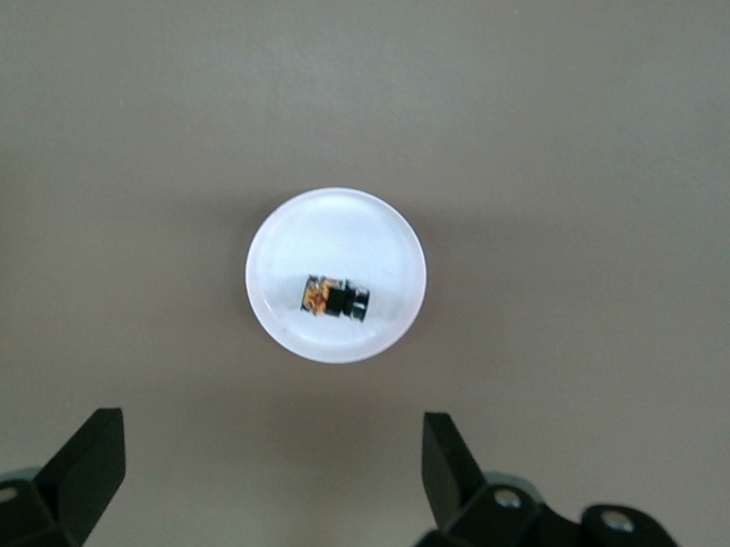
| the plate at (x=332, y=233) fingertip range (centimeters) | 37 |
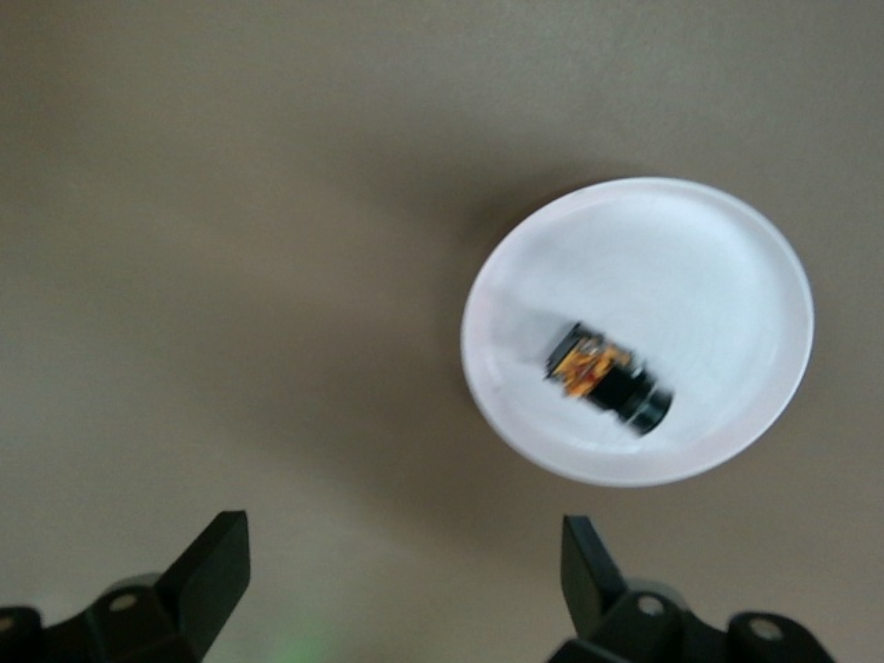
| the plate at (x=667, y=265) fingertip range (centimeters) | 20 |
